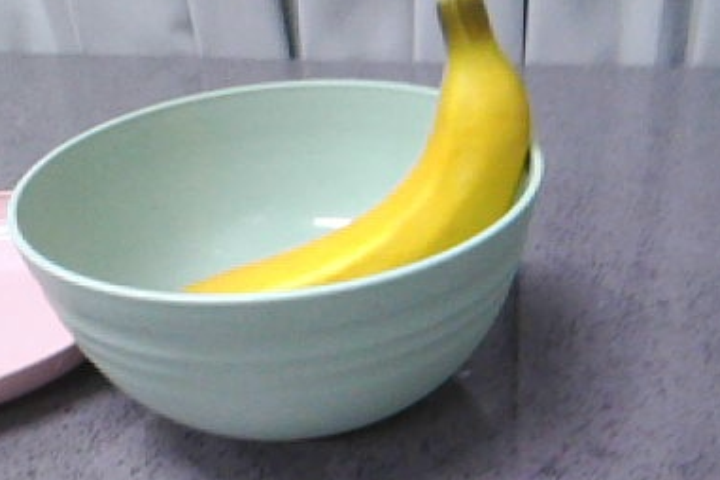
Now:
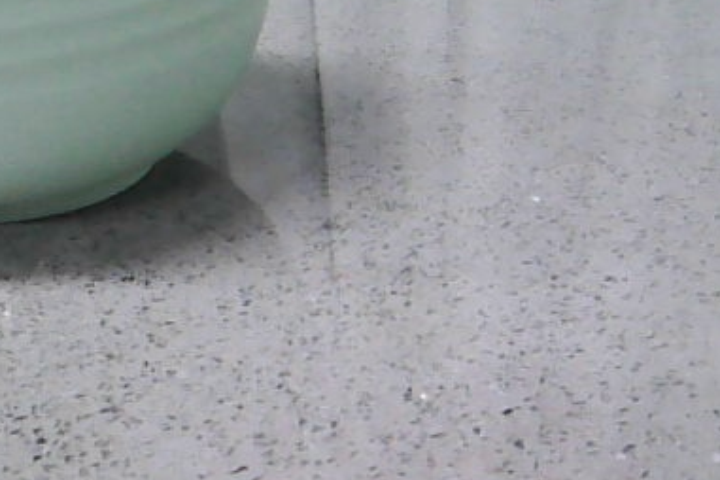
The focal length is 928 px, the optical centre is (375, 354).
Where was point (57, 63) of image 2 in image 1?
[357, 366]
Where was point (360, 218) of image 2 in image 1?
[573, 464]
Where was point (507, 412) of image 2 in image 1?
out of view
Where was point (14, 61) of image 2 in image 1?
[327, 367]
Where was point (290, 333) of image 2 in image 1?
out of view
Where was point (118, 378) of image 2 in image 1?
out of view
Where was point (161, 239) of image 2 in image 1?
[410, 470]
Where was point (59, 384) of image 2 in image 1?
out of view
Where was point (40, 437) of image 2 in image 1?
out of view
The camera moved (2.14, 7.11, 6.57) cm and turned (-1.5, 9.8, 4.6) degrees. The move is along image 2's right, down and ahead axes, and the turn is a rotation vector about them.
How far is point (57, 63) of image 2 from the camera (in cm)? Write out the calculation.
In image 1: (357, 366)
Lens distortion: small
Corrected for the turn = (357, 366) rotated by (1.5, -9.8, -4.6) degrees = (196, 350)
Shift in y = 350 - 63 = 287 px
Pixels from centre = 350 - 354 = -4 px
Depth = (focal length * move down - pixels from centre * move ahead) / shift = (928 * 7.11 - (-4) * 6.57) / 287 = (6598.08 - (-26.28)) / 287 = 6624.36 / 287 = 23.1 cm
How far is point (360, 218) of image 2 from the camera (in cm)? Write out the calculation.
In image 1: (573, 464)
Lens distortion: small
Corrected for the turn = (573, 464) rotated by (1.5, -9.8, -4.6) degrees = (418, 428)
Shift in y = 428 - 218 = 210 px
Pixels from centre = 428 - 354 = 74 px
Depth = (focal length * move down - pixels from centre * move ahead) / shift = (928 * 7.11 - 74 * 6.57) / 210 = (6598.08 - 486.18) / 210 = 6111.9 / 210 = 29.1 cm
